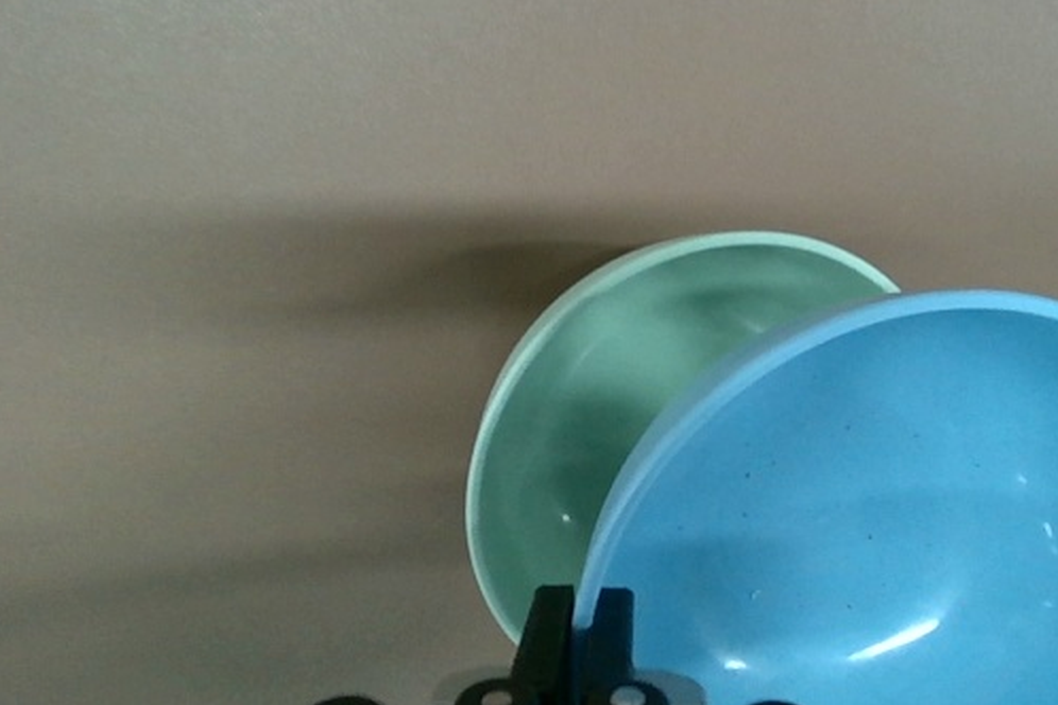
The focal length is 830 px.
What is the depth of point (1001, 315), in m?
0.159
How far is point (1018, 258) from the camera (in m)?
0.290
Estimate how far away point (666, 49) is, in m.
0.232
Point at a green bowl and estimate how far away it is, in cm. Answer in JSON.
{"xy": [623, 340], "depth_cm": 23.8}
